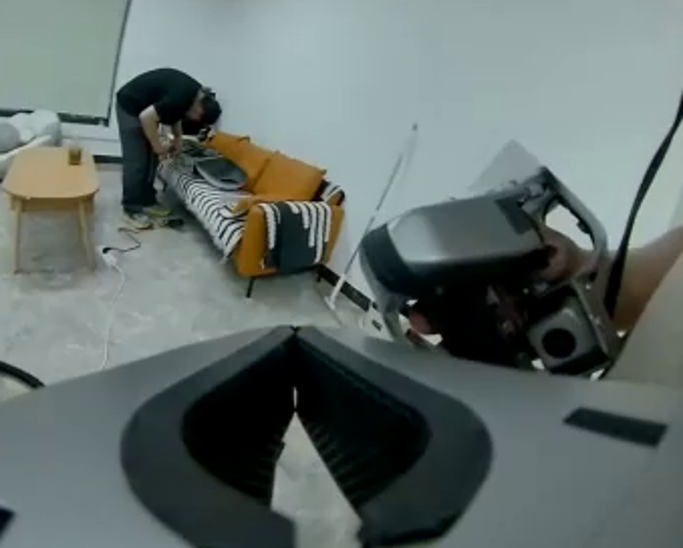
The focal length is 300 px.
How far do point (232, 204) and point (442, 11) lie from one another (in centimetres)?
162.4

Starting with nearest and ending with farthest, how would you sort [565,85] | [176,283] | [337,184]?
[565,85] → [176,283] → [337,184]

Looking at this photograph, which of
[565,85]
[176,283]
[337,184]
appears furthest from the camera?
[337,184]

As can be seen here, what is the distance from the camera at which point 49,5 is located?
1304 millimetres

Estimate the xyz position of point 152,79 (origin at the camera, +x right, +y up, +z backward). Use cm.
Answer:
(-117.8, 116.4, -139.0)

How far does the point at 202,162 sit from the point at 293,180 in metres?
0.753

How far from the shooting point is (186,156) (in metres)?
2.005

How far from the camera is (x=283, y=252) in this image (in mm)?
1575

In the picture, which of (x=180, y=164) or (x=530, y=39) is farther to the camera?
(x=180, y=164)

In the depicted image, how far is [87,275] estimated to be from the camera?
1.287m

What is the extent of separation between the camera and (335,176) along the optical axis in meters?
1.885

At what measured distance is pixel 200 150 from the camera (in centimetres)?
209.8

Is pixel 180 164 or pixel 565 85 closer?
pixel 565 85

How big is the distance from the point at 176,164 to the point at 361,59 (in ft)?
5.272

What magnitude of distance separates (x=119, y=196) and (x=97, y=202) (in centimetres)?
23.3

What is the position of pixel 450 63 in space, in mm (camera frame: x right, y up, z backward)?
(593, 1004, -1267)

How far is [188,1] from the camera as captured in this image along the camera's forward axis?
2124 millimetres

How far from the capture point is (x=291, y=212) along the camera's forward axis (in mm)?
1527

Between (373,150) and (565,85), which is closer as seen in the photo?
(565,85)

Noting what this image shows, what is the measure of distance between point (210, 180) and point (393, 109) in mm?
1292

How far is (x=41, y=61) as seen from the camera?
1.600 metres

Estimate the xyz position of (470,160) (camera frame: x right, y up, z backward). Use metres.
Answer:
(0.629, 0.506, -1.355)

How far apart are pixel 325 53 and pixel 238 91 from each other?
1132mm
